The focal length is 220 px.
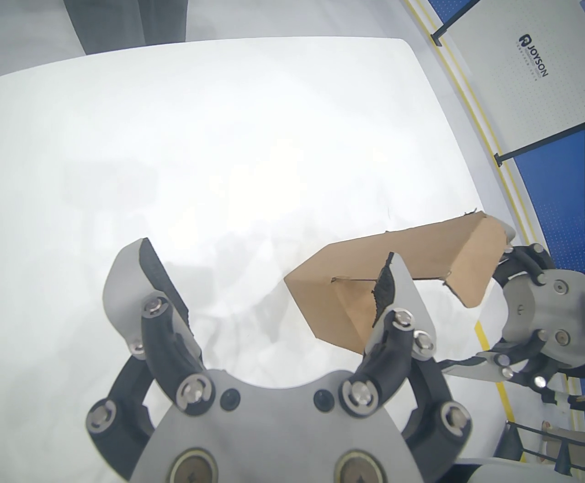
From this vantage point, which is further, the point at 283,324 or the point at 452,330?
the point at 452,330

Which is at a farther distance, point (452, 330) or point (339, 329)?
point (452, 330)

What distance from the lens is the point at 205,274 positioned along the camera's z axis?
0.20 meters

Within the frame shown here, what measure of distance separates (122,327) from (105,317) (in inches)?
4.81

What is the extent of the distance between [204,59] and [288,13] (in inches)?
58.99

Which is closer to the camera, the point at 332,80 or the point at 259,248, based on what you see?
the point at 259,248

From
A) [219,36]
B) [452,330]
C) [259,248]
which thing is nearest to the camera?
[259,248]

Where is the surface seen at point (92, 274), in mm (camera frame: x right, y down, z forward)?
(-144, 22, 162)

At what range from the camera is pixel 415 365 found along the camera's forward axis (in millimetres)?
76

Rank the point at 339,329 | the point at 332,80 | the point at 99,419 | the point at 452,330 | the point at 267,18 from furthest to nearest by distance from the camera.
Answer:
1. the point at 267,18
2. the point at 452,330
3. the point at 332,80
4. the point at 339,329
5. the point at 99,419

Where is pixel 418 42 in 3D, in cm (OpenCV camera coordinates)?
(132.1, -192.6, 190.4)

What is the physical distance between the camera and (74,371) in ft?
0.48

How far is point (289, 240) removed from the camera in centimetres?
24.7

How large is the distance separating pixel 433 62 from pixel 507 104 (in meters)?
0.85

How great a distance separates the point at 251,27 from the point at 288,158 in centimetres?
128.2

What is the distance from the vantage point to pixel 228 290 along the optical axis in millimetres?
208

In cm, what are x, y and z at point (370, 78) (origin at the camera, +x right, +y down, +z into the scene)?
(16.0, -29.2, 36.9)

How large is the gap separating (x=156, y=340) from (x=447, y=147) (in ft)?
2.04

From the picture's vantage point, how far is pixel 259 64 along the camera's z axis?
263mm

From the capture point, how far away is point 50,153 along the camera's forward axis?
158 millimetres

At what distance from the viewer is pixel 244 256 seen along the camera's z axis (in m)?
0.22

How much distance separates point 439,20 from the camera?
77.77 inches

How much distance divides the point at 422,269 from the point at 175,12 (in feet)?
3.20
